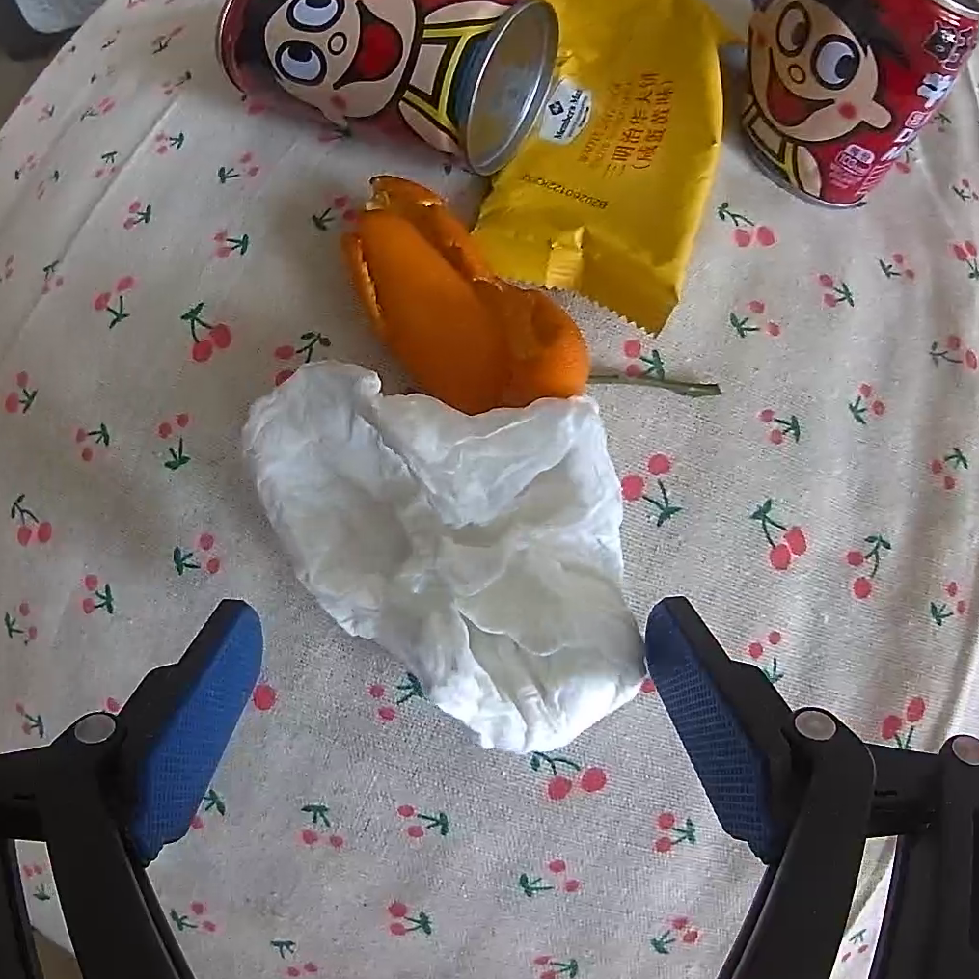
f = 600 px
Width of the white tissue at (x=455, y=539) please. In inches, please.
2.5 in
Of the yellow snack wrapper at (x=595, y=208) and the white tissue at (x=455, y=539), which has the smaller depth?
the white tissue
